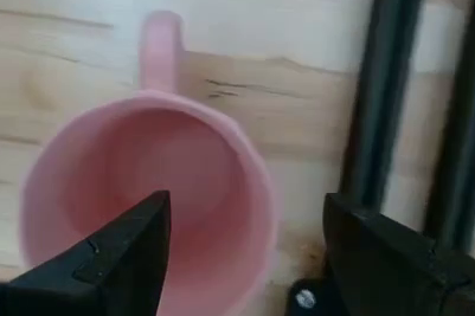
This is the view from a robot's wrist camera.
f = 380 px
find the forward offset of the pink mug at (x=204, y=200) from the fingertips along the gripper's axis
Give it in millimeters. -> Approx. 106 millimeters.
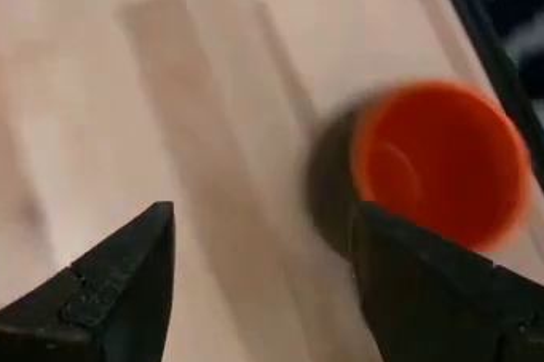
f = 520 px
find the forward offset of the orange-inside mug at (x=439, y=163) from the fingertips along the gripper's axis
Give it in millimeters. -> Approx. 182 millimeters.
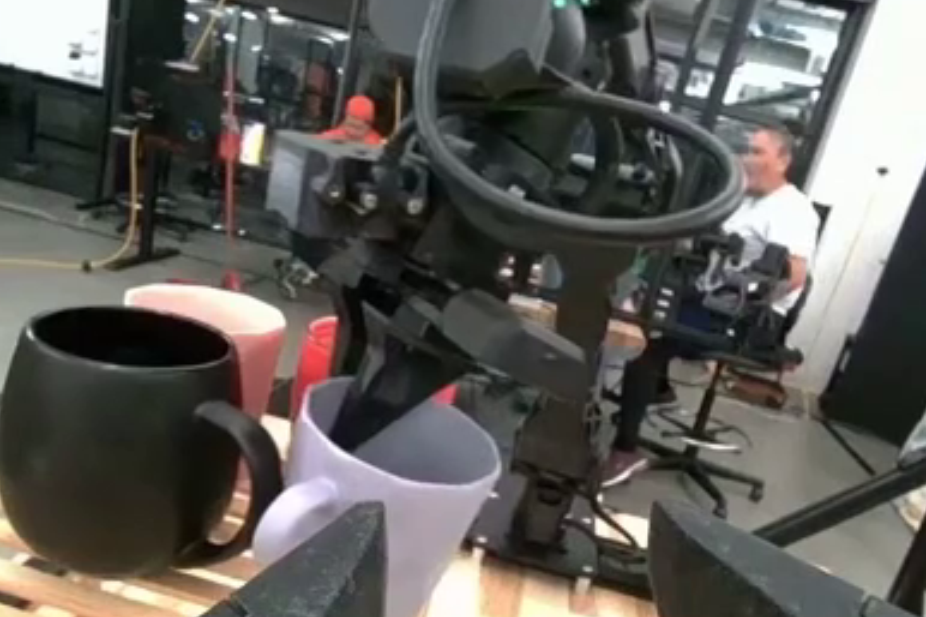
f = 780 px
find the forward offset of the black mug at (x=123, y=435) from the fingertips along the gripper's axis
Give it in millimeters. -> Approx. 196 millimeters.
